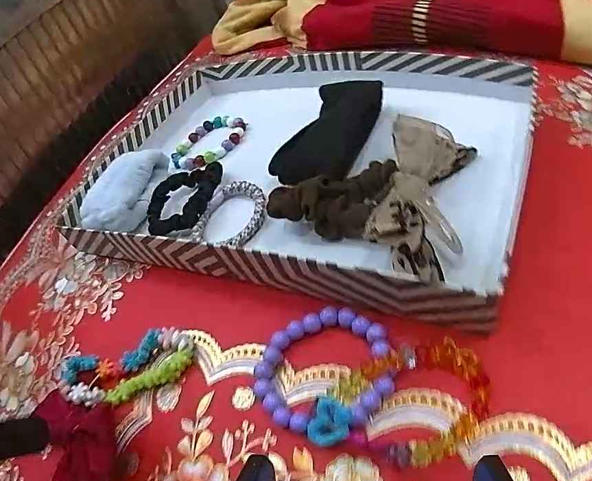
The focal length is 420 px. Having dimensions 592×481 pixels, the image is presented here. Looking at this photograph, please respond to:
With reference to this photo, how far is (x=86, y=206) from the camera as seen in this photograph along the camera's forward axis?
0.307m

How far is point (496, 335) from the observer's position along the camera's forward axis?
18.2 cm

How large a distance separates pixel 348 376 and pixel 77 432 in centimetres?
15.4

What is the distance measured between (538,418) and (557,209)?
0.441 ft

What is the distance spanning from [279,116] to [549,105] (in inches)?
9.00

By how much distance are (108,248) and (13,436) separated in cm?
16.6

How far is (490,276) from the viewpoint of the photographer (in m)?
0.203

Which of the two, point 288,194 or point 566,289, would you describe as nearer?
point 566,289

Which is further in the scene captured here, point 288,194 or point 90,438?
point 288,194

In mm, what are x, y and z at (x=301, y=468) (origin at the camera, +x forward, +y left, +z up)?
(168, 0, -100)

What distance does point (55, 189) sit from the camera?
570 millimetres

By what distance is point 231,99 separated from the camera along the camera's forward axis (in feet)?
1.408

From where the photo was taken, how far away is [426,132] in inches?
9.76

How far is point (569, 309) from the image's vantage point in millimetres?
178

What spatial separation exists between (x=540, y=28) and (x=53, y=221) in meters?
0.522

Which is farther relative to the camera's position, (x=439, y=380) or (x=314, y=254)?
(x=314, y=254)

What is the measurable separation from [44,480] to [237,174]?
0.258 meters

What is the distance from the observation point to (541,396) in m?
0.155

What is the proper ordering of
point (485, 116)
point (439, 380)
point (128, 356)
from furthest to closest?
point (485, 116), point (128, 356), point (439, 380)

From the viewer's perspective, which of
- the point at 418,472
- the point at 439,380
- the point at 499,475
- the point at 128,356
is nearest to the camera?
the point at 499,475

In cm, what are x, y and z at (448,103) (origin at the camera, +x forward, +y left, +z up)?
(31.9, -11.7, 11.8)

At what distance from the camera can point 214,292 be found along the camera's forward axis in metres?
0.255

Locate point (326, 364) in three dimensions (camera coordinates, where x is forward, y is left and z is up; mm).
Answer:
(199, -15, -60)
